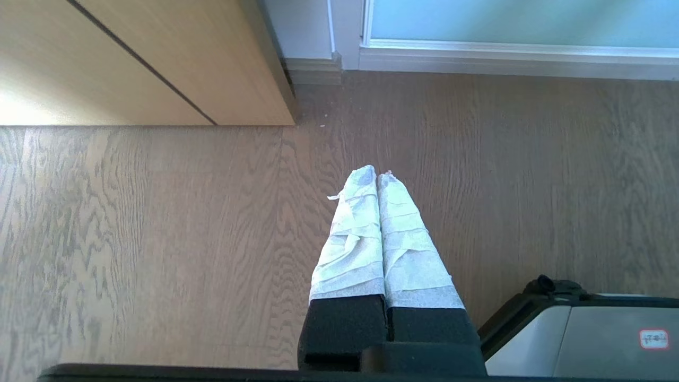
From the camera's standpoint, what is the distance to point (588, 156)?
2.247 feet

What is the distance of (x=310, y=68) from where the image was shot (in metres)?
0.653

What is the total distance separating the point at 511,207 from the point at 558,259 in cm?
12.9

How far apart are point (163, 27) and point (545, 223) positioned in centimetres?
69.7

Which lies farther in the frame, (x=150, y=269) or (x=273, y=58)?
(x=150, y=269)

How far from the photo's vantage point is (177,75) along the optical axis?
47.5cm

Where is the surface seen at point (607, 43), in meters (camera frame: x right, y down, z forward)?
(0.488, -0.278, 0.631)

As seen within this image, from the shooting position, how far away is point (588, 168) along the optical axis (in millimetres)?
681

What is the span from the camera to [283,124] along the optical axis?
674 mm

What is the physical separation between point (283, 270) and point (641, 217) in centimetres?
69.6

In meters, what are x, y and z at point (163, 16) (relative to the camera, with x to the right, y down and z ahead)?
(-0.182, -0.184, 0.355)

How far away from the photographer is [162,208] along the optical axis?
667 mm

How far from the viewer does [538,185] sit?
2.222 feet

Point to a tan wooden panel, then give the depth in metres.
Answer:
[158,63], 0.446 metres

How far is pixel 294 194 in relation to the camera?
0.675 meters

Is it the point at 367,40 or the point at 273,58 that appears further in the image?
the point at 367,40

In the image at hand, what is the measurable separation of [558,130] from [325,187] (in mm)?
480
